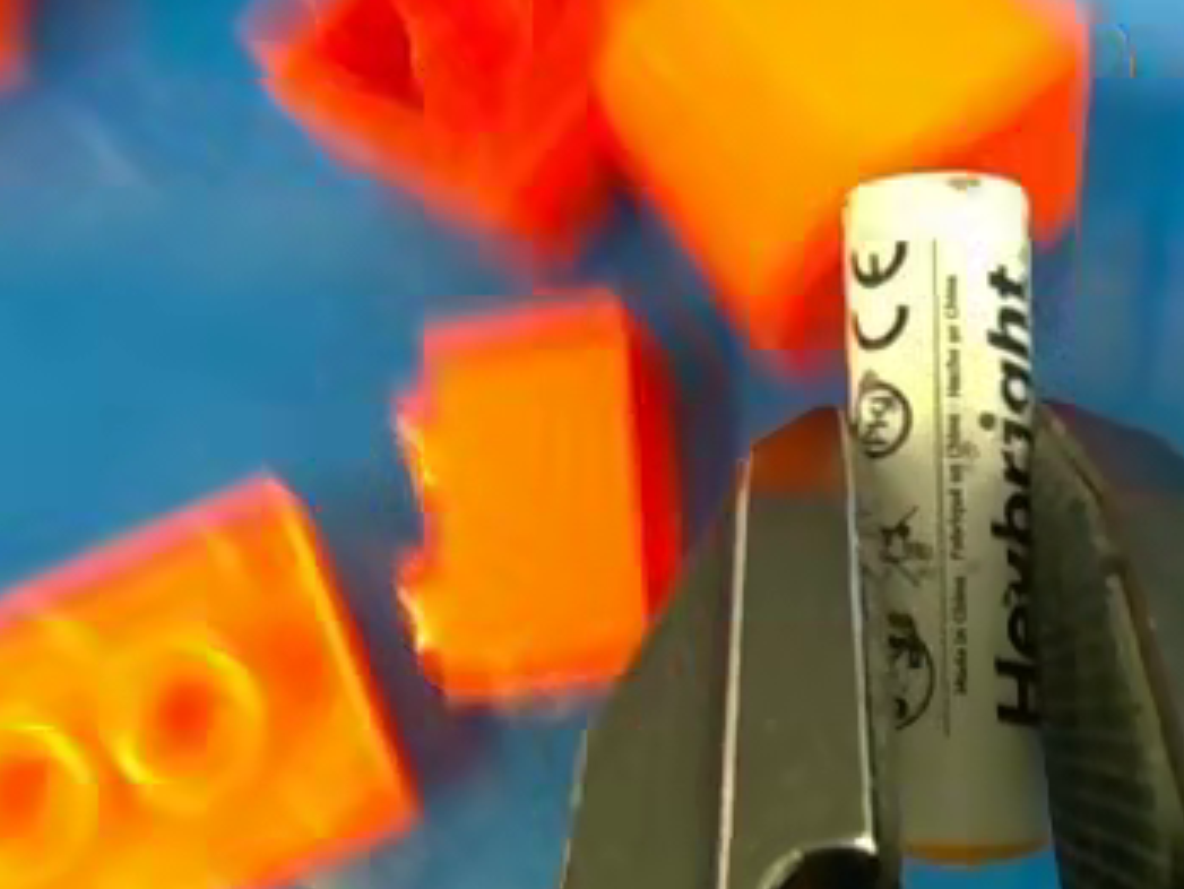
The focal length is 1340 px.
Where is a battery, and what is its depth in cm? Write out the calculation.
Location: (944, 500)
Edges: (936, 174), (953, 860)
Span in pixels = √((953 − 936)² + (860 − 174)²) = 686 px
Physical span ≈ 4.8 cm
Distance from the camera = focal length × physical span / span in pixels = 1340 × 4.8 / 686 = 9.4 cm
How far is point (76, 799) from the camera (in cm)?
11.2
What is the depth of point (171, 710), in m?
0.114
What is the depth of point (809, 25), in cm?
11.3
